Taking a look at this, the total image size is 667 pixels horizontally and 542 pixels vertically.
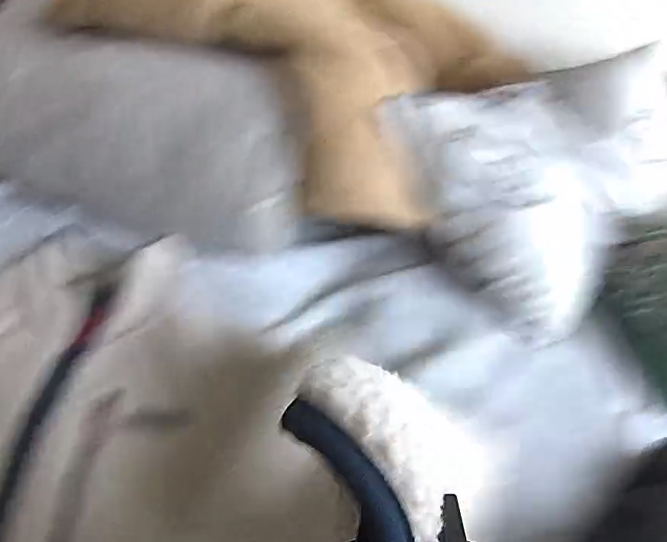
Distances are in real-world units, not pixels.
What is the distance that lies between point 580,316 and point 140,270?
0.536m

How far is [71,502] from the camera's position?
9.34 inches

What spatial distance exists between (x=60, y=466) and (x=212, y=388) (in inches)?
5.19

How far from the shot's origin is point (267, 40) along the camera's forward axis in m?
0.535

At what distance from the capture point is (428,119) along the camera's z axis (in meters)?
0.565

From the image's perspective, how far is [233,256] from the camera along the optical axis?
1.704ft

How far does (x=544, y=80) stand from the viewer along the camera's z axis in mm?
686

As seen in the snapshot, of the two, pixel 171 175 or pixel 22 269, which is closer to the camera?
pixel 22 269

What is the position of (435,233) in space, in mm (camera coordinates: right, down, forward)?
(126, -49, 583)

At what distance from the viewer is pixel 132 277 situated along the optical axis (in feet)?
1.376

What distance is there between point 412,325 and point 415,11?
2.280 feet

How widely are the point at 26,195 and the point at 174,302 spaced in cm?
33.1

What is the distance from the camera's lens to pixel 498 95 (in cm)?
68.2

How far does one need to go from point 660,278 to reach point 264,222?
52.8 cm

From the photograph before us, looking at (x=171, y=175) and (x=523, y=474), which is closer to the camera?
(x=523, y=474)

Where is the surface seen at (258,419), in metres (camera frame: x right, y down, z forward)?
(-0.055, 0.104, 0.325)

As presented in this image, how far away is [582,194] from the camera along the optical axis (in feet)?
2.172

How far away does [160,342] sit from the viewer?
15.11 inches

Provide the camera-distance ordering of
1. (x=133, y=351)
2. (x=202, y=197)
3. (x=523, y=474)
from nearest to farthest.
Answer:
1. (x=523, y=474)
2. (x=133, y=351)
3. (x=202, y=197)

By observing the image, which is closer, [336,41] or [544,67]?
[336,41]

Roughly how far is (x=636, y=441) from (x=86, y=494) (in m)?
0.486

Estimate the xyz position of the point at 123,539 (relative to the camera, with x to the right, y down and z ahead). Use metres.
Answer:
(-0.133, 0.148, 0.229)

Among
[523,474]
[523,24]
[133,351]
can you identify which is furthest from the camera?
[523,24]
